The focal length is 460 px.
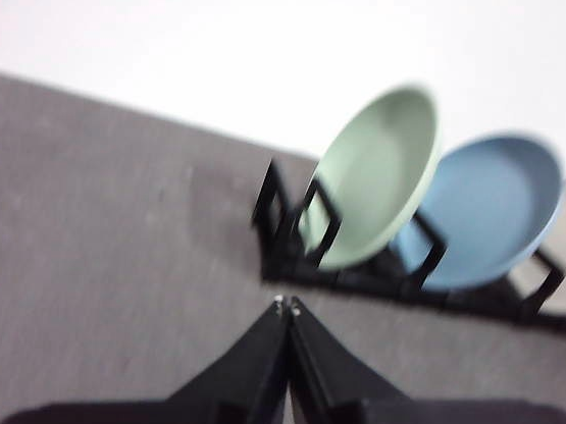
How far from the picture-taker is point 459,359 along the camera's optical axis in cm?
43.3

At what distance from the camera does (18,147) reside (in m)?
0.518

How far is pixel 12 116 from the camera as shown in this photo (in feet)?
1.902

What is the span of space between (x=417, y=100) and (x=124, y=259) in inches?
12.37

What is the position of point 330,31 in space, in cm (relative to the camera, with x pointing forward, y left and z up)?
(73.9, -7.6, 28.7)

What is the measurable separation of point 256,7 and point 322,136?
0.236 metres

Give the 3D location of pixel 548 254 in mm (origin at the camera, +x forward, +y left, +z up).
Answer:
(524, -300, -48)

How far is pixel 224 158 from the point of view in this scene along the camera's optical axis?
2.263 feet

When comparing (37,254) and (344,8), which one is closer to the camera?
(37,254)

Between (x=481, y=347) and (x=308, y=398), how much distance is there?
43.3 centimetres

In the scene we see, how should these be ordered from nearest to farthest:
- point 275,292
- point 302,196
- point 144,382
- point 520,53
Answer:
1. point 144,382
2. point 275,292
3. point 302,196
4. point 520,53

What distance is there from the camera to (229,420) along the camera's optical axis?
0.062m

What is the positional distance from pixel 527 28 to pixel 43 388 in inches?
33.26

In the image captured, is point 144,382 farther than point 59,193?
No

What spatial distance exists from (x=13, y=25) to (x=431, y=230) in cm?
64.1

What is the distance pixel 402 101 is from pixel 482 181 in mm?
145

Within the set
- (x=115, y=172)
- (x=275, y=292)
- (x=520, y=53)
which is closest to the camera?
(x=275, y=292)

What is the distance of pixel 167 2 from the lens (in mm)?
689

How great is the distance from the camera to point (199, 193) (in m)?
0.562

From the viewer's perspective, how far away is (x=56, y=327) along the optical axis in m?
0.313

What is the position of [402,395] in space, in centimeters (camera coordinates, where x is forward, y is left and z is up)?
(8.2, -2.1, -3.3)

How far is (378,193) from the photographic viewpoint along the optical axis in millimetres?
477
